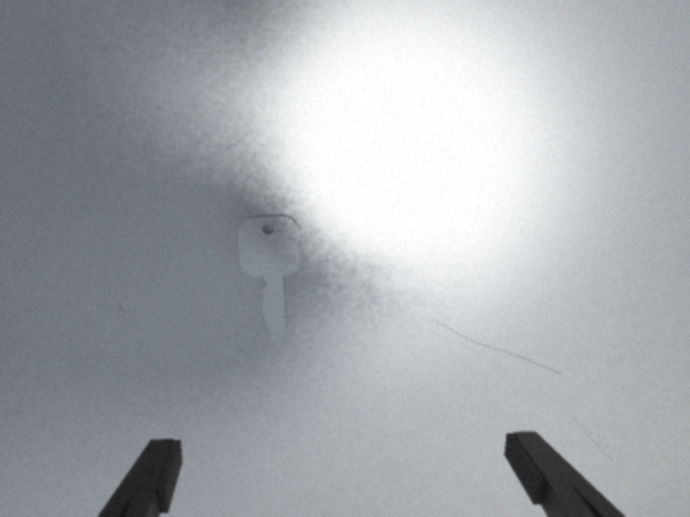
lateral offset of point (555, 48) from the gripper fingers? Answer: right 7.6 cm
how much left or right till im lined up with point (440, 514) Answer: right 5.0 cm
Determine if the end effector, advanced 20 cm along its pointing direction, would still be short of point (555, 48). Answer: no
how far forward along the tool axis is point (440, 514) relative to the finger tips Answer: roughly 9.1 cm
